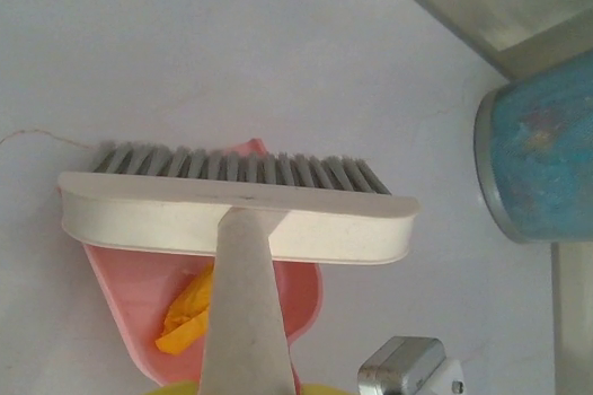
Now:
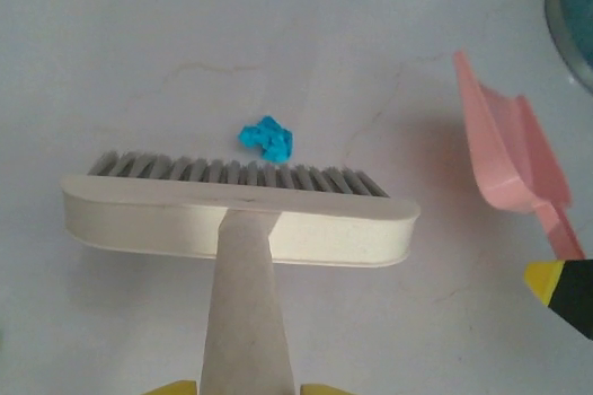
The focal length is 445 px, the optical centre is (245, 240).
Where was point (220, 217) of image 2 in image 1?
moved
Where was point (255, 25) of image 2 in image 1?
[144, 79]
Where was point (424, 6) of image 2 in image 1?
[359, 91]
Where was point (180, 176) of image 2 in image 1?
moved
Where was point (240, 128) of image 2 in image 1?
hidden
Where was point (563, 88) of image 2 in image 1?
[471, 208]
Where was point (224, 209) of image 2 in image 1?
moved
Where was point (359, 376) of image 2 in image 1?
out of view
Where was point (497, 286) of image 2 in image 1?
out of view
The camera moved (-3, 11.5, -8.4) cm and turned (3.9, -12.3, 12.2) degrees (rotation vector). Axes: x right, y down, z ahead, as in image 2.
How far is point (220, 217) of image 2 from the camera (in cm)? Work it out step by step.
Same point in image 1: it moved, so can't triangulate
Depth: about 17.2 cm
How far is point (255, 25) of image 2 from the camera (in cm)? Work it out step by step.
Same point in image 1: (144, 79)
Lens distortion: small
Corrected for the turn = (144, 79) rotated by (-3.9, 12.3, -12.2) degrees = (215, 130)
Disparity in y = 130 - 25 = 105 px
Pixels from centre = 130 - 240 = -110 px
Depth = (focal length * move down - pixels from centre * move ahead) / disparity = (445 * 11.5 - (-110) * (-8.4)) / 105 = (5117.5 - 924) / 105 = 4193.5 / 105 = 39.9 cm
